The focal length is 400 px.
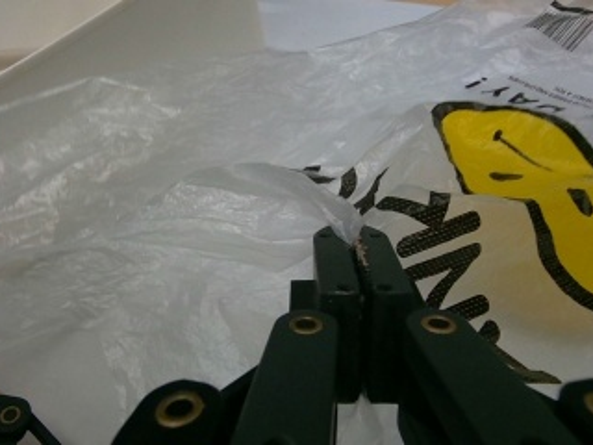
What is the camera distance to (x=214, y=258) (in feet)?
0.56

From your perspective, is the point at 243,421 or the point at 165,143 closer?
the point at 243,421

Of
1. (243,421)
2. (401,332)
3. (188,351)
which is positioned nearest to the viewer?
(243,421)

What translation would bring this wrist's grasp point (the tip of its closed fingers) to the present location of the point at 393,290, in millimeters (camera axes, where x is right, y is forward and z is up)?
(6, -39, -6)

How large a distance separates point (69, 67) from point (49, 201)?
0.209ft

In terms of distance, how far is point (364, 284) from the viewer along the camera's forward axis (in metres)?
0.08

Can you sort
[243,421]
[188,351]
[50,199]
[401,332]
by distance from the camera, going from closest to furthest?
[243,421]
[401,332]
[188,351]
[50,199]

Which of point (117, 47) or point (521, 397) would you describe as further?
point (117, 47)

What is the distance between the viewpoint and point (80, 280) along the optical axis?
17.9cm

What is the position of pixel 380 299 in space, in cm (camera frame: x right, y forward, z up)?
(1.5, 7.3, -1.4)

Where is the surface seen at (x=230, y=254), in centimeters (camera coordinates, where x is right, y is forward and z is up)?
(-2.7, 17.0, -1.4)

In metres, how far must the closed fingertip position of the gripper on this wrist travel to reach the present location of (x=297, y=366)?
0.06

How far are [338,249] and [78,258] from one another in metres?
0.14

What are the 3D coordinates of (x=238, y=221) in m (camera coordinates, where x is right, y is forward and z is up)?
(-0.025, 0.175, 0.000)

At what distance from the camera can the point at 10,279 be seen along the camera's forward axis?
182 mm

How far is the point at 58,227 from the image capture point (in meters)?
0.19

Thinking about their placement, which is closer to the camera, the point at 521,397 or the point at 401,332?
the point at 521,397

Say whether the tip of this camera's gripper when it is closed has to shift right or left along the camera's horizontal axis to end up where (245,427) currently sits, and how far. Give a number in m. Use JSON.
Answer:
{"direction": "left", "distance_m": 0.018}

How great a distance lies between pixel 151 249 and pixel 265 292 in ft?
0.19

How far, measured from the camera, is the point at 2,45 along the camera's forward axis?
33.1 centimetres

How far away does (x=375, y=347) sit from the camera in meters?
0.07

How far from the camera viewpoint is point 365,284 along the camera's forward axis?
0.08 meters

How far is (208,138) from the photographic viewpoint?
20.8cm

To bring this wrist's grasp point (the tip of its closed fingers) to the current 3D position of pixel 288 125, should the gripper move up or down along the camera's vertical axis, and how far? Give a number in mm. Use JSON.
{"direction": "up", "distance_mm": 57}

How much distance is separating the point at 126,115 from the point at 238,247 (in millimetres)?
95

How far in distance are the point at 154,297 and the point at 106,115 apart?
0.10m
